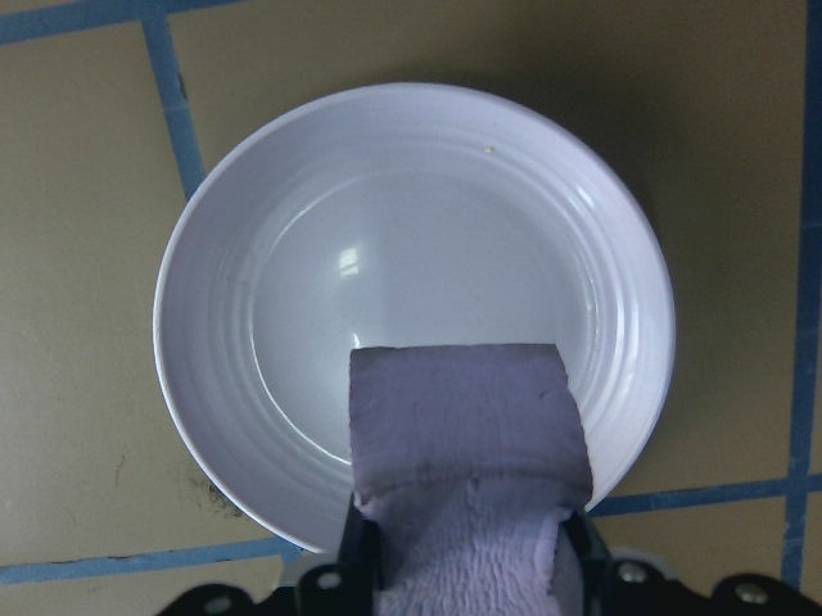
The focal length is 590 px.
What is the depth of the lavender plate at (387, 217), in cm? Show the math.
True size ~ 19.5 cm
Edge pixels: (154, 350), (664, 266)
Apparent size = sqrt((664 - 154)**2 + (350 - 266)**2) = 517 px
Depth = focal length * true size / apparent size = 590 * 19.5 / 517 = 22.3 cm
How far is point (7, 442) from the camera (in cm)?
27.3
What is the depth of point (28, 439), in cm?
27.2
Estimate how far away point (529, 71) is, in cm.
22.1
